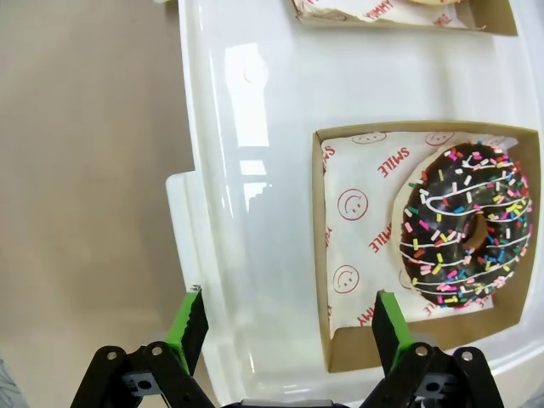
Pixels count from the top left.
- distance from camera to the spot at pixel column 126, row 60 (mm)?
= 161
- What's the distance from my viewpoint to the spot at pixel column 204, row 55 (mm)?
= 149
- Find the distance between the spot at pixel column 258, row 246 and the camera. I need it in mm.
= 169
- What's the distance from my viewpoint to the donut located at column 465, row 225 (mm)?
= 137
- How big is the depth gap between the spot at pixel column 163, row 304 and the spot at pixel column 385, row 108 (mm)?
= 30
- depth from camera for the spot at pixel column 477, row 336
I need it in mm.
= 159
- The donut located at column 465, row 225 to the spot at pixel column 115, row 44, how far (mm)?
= 231
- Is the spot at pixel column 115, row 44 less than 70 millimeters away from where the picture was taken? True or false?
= False.
